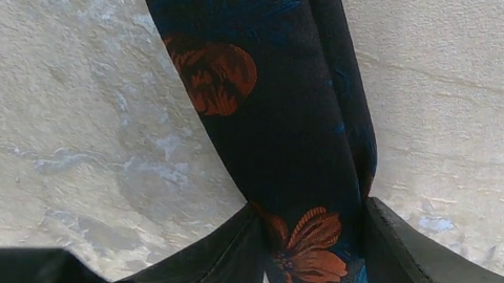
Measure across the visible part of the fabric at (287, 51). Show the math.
Physical span ≈ 4.2 cm
Edge pixels: (189, 96), (347, 25)
Span in pixels = √((347 - 189)² + (96 - 25)²) = 173 px
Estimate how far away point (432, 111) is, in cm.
13.6
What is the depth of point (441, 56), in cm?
12.4
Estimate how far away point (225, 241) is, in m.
0.097
